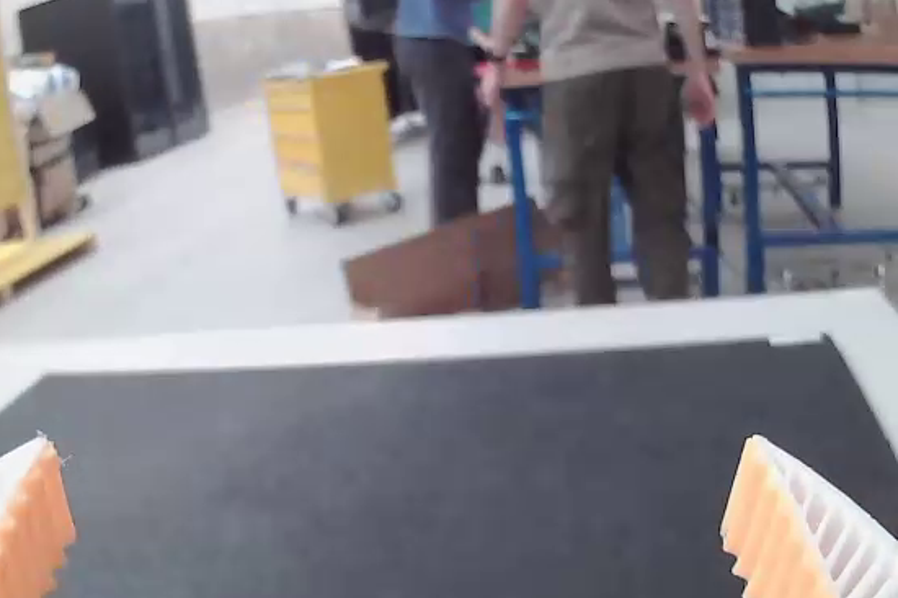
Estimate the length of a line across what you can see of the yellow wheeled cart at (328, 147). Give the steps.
Actual size ≈ 68.0 cm
Opposite edges: (276, 155), (390, 138)
Size in the image = √((390 - 276)² + (155 - 138)²) = 115 px
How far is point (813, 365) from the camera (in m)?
0.860
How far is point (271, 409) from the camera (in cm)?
96.0
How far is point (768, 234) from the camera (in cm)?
303.3
